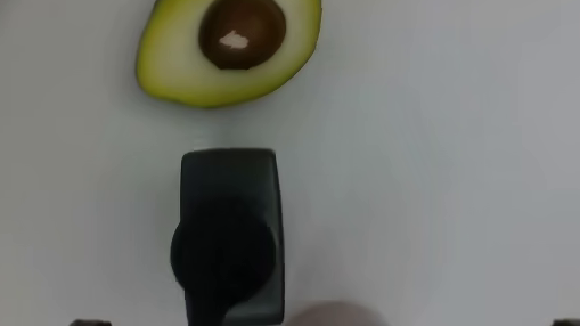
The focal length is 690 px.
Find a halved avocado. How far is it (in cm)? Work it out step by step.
Pixel: (229, 26)
Endpoints: (146, 27), (319, 27)
Size in pixels = 319 − 146 = 173 px
True size ≈ 7.5 cm
Depth = focal length × true size ÷ size in pixels = 690 × 7.5 ÷ 173 = 29.9 cm
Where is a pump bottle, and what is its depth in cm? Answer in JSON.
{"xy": [229, 242], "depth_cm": 20.0}
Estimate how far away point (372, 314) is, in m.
0.34
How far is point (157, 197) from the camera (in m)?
0.33
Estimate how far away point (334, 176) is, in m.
0.34
